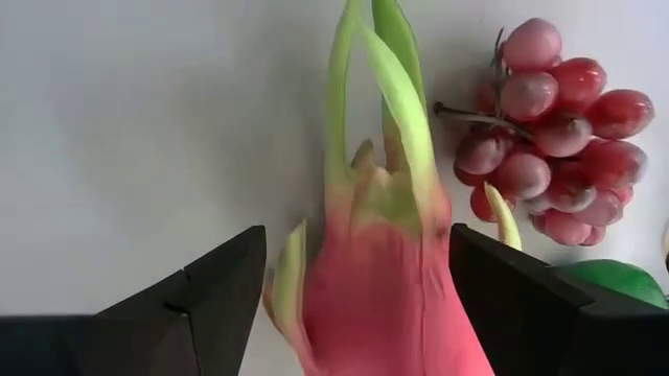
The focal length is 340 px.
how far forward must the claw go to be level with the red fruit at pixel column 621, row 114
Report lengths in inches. 1.0 inches
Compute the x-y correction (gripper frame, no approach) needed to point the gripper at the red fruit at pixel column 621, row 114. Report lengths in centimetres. 9.2 centimetres to the right and 3.7 centimetres up
